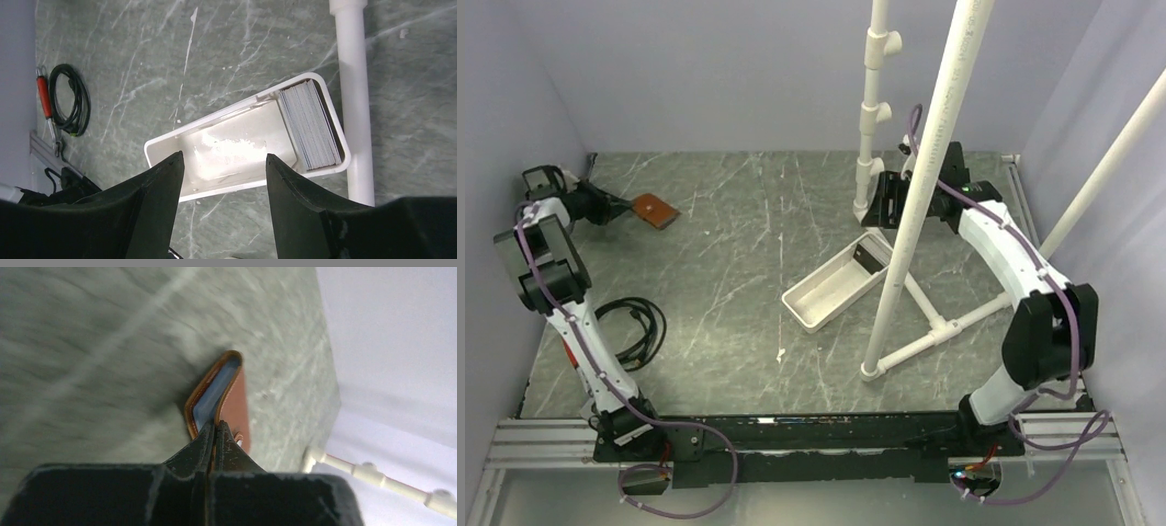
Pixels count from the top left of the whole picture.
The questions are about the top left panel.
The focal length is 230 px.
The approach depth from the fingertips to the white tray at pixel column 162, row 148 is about 12 centimetres.
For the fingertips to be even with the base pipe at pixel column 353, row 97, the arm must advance 10 centimetres.
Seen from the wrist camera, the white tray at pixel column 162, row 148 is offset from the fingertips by 10 centimetres to the left.
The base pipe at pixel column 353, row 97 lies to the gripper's right.
